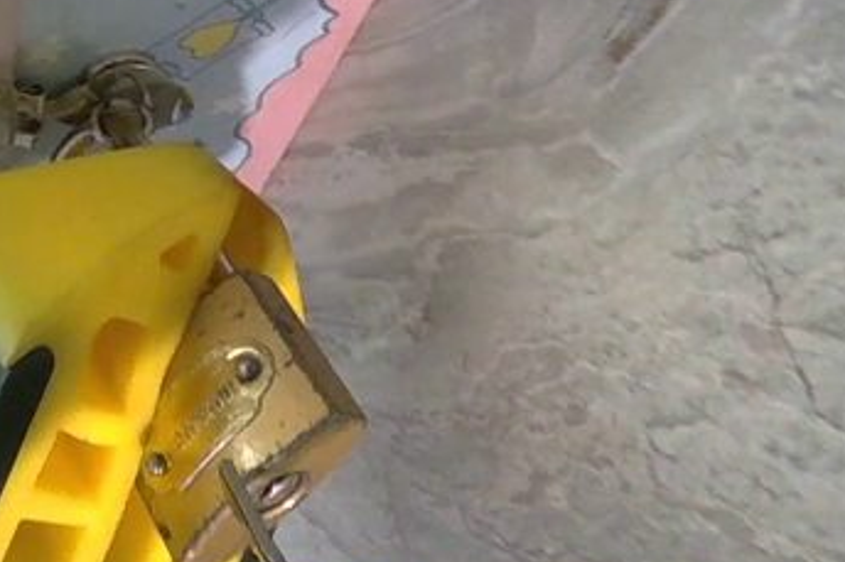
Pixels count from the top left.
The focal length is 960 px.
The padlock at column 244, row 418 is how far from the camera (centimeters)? around 11.6 centimeters
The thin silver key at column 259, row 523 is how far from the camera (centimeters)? around 10.9 centimeters
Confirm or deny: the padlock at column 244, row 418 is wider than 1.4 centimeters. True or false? true
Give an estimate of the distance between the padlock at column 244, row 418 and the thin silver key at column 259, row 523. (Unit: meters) around 0.013 meters
